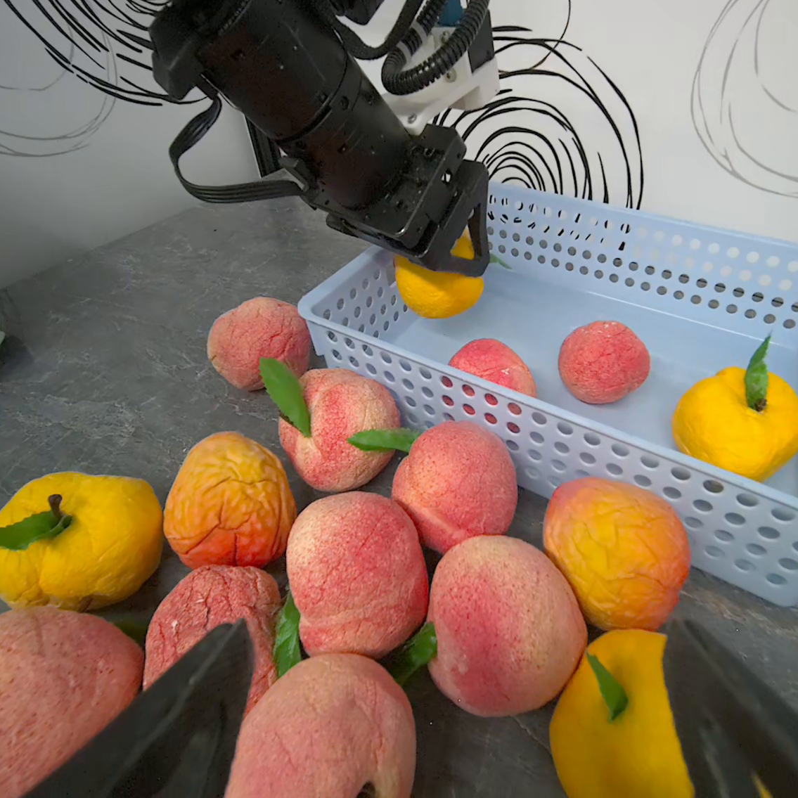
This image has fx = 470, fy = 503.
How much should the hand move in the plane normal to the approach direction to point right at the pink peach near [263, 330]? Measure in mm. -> 143 millimeters left, then 39 millimeters down
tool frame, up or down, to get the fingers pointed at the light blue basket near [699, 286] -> down
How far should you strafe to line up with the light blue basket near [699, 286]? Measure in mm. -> 209 millimeters right
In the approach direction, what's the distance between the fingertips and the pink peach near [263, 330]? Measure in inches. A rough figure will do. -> 10 inches
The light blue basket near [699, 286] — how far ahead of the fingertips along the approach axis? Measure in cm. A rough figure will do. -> 34 centimeters
